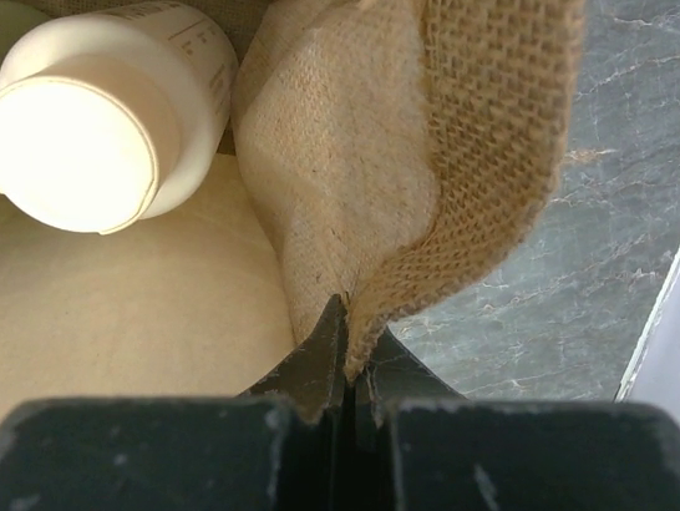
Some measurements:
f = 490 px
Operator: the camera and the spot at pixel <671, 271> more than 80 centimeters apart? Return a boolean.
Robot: False
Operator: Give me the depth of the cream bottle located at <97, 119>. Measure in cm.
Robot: Approx. 13.5 centimeters
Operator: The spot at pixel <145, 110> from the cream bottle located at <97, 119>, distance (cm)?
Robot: Approx. 1.3 centimeters
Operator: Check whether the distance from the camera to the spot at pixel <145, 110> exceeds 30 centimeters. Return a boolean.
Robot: False
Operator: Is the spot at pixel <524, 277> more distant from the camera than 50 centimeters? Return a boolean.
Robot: False
